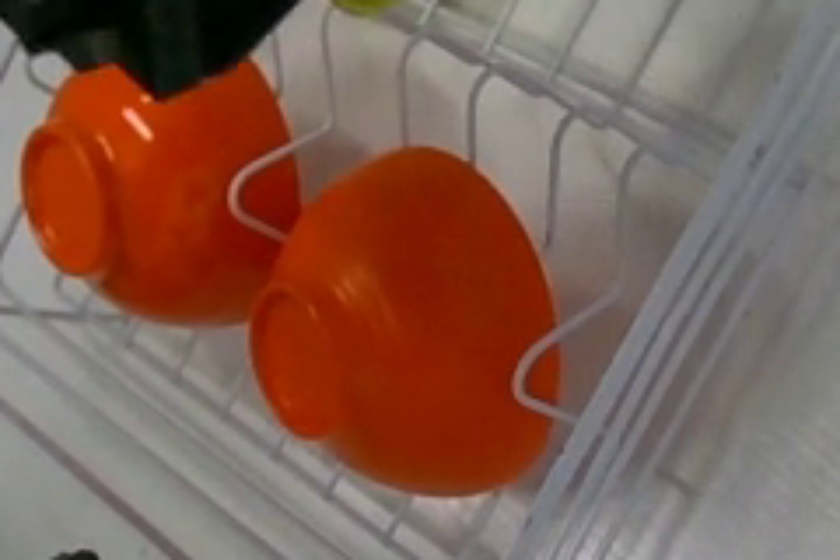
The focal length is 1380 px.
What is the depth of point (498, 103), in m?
0.508
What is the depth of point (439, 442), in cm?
40.4
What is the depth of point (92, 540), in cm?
57.1
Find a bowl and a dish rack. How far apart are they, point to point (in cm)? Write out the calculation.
Bowl: at (404, 306), depth ≈ 39.1 cm
Dish rack: at (670, 5), depth ≈ 48.1 cm
Difference in the image plane ≈ 14.0 cm
Depth difference = 48.1 − 39.1 = 9.0 cm
Straight-line distance = √(difference in the image plane² + depth difference²) = √(14.0² + 9.0²) = 16.6 cm
